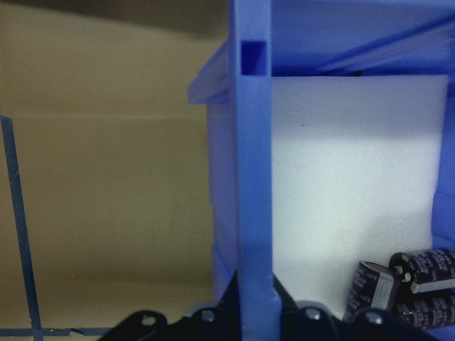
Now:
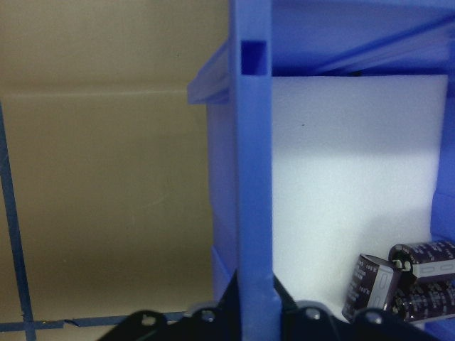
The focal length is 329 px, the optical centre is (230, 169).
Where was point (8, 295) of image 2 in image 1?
[17, 304]
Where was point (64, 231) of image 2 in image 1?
[72, 247]
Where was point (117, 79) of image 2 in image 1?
[127, 102]
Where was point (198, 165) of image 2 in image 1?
[205, 189]
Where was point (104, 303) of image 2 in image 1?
[109, 315]
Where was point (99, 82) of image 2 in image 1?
[109, 104]
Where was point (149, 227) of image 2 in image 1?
[154, 246]
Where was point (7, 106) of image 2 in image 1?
[17, 126]
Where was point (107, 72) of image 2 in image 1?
[118, 95]
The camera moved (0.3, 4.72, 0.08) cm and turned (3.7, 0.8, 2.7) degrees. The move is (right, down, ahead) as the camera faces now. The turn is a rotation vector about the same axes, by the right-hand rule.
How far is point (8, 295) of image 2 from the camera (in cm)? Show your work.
Match in image 1: (17, 304)
Lens distortion: small
Corrected for the turn = (17, 304) rotated by (-3.7, -0.8, -2.7) degrees = (11, 341)
Disparity in y = 341 - 295 = 46 px
Pixels from centre = 341 - 169 = 172 px
Depth = (focal length * move down - pixels from centre * move ahead) / disparity = (329 * 4.72 - 172 * 0.08) / 46 = (1552.88 - 13.76) / 46 = 1539.12 / 46 = 33.5 cm
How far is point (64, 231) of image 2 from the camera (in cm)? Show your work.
Match in image 1: (72, 247)
Lens distortion: small
Corrected for the turn = (72, 247) rotated by (-3.7, -0.8, -2.7) degrees = (68, 278)
Disparity in y = 278 - 231 = 47 px
Pixels from centre = 278 - 169 = 109 px
Depth = (focal length * move down - pixels from centre * move ahead) / disparity = (329 * 4.72 - 109 * 0.08) / 47 = (1552.88 - 8.72) / 47 = 1544.16 / 47 = 32.9 cm
